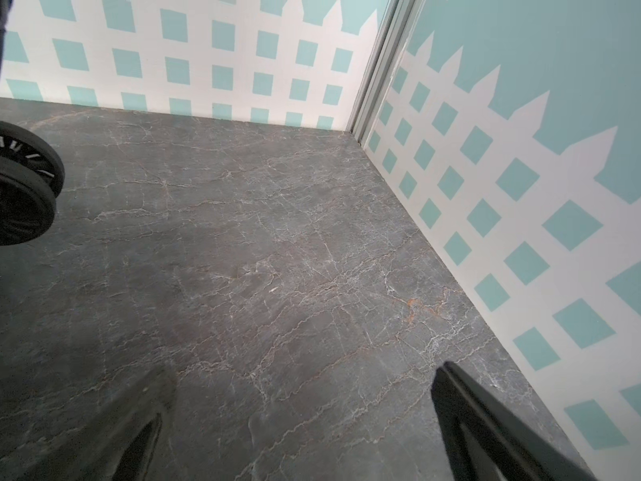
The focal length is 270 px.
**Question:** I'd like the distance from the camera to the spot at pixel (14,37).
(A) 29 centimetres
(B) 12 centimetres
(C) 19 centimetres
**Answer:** A

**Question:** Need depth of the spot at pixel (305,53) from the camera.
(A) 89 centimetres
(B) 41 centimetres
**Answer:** B

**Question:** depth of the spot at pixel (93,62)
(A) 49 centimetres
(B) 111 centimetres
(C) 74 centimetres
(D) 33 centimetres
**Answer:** D

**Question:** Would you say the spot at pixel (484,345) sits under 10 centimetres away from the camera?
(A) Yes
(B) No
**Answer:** B

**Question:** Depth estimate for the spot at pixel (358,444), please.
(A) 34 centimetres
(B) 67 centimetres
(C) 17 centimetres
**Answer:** C

